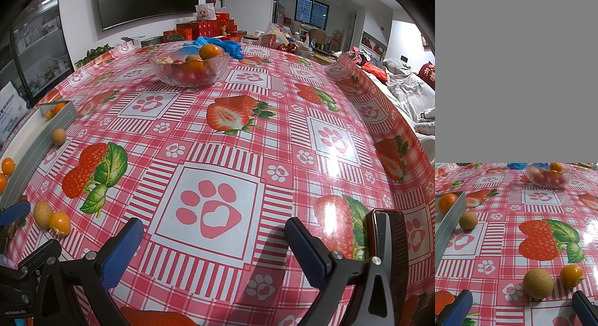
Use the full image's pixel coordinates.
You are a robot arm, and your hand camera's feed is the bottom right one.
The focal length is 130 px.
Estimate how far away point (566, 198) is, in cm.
25.0
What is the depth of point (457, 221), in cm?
18.5
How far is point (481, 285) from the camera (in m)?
0.125
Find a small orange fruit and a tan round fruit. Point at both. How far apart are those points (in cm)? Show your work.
Small orange fruit: pixel (572, 272), depth ≈ 11.3 cm
Tan round fruit: pixel (538, 283), depth ≈ 10.4 cm
Difference across the image ≈ 3.4 cm
Depth difference = 11.3 − 10.4 = 0.9 cm
Total distance = √(difference across the image² + depth difference²) = √(3.4² + 0.9²) = 3.5 cm
